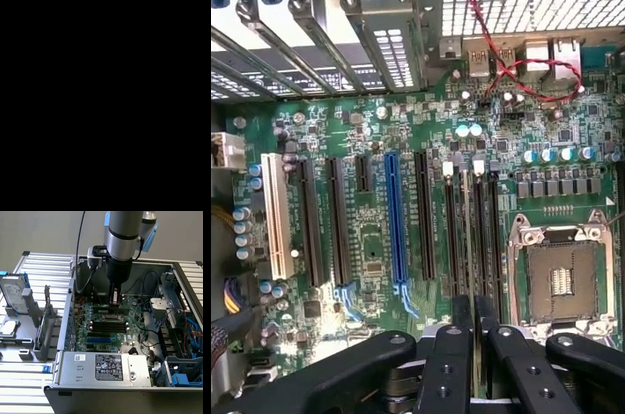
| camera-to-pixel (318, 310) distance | 25.8 cm |
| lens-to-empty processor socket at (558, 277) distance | 24.6 cm |
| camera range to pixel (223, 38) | 15.8 cm |
